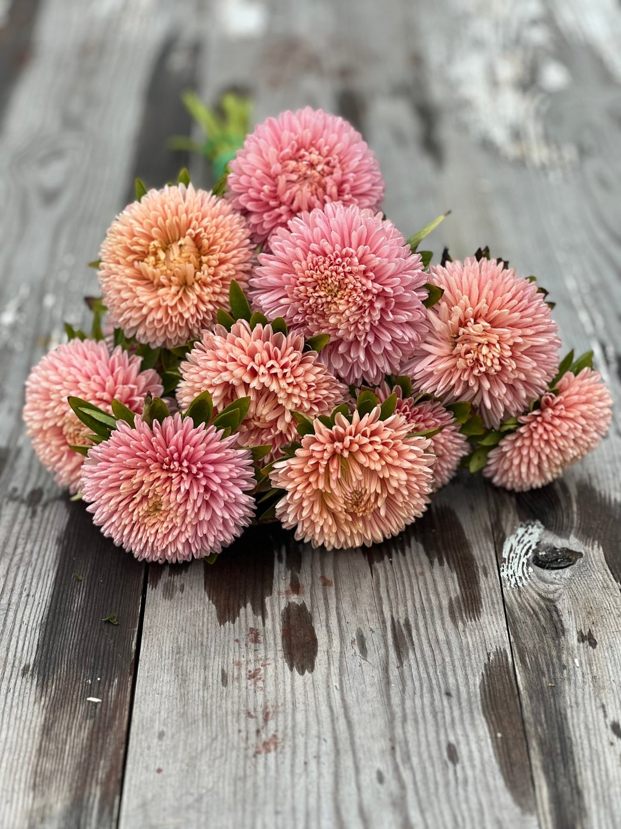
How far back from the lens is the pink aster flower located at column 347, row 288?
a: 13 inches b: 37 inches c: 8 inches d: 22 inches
d

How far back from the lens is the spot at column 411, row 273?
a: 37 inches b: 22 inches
b

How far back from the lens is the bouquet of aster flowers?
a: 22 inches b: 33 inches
a

